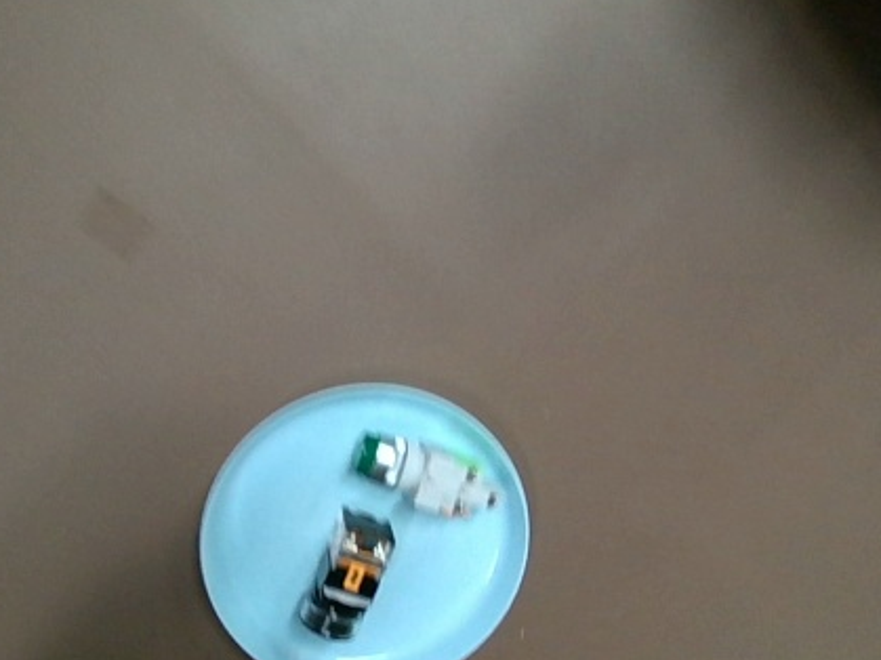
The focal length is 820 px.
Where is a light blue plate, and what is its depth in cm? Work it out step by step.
Position in the image: (280, 488)
Opposite edges: (200, 540), (528, 540)
Size in pixels = 528 − 200 = 328 px
True size ≈ 18.4 cm
Distance = focal length × true size / size in pixels = 820 × 18.4 / 328 = 46.0 cm
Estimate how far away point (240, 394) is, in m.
0.437
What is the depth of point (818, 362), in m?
0.490
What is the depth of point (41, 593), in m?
0.447
